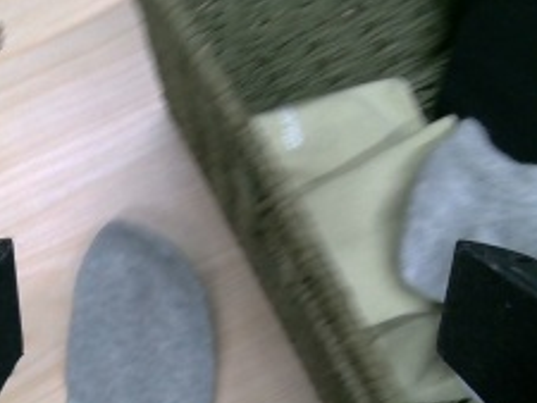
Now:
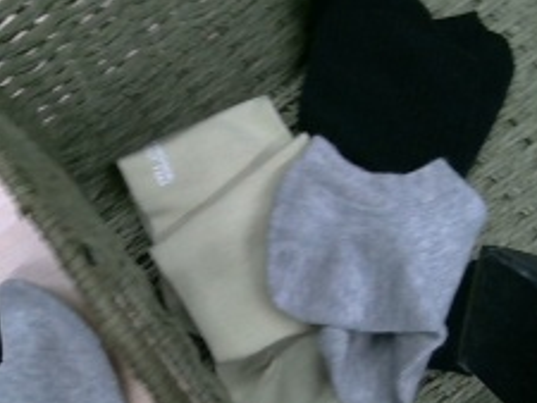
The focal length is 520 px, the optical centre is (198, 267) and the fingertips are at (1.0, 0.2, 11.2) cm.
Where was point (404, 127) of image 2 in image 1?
out of view
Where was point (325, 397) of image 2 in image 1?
[426, 381]
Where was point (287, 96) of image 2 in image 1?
[420, 81]
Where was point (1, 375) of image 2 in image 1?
[93, 317]
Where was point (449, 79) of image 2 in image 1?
out of view
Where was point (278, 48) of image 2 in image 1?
[413, 34]
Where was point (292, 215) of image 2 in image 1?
[430, 194]
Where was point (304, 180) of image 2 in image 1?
[447, 160]
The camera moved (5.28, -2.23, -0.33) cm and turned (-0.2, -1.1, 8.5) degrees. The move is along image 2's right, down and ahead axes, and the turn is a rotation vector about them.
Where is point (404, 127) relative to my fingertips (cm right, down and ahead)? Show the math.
Match in image 1: out of view, so can't triangulate
Depth by eye ≈ 21.8 cm
Right of the camera = (x - centre x) × depth / focal length = (404 - 198) × 21.8 / 520 = 8.6 cm
Down from the camera = (y - centre y) × depth / focal length = (127 - 267) × 21.8 / 520 = -5.9 cm
Offset = (right, down, depth) - fingertips = (8.6, -5.9, 21.8) - (1.0, 0.2, 11.2) = (7.6, -6.1, 10.6) cm
Is that point where the fingertips would close? no
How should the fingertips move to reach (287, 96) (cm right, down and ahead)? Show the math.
Match in image 1: (420, 81)
Lens distortion: small
Without the rotation = (420, 81) rotated by (0.2, 1.1, -8.5) degrees = (402, 46)
Shift in x = 402 - 287 = 115 px
Pixels from centre = 402 - 198 = 204 px
Depth = (focal length × move right - pixels from centre × move ahead) / shift = (520 × 5.28 - 204 × (-0.33)) / 115 = (2745.6 - (-67.32)) / 115 = 2812.92 / 115 = 24.5 cm
Right of the camera = (x - centre x) × depth / focal length = (287 - 198) × 24.5 / 520 = 4.2 cm
Down from the camera = (y - centre y) × depth / focal length = (96 - 267) × 24.5 / 520 = -8.1 cm
Offset = (right, down, depth) - fingertips = (4.2, -8.1, 24.5) - (1.0, 0.2, 11.2) = (3.2, -8.3, 13.3) cm
Is that point where the fingertips would close? no
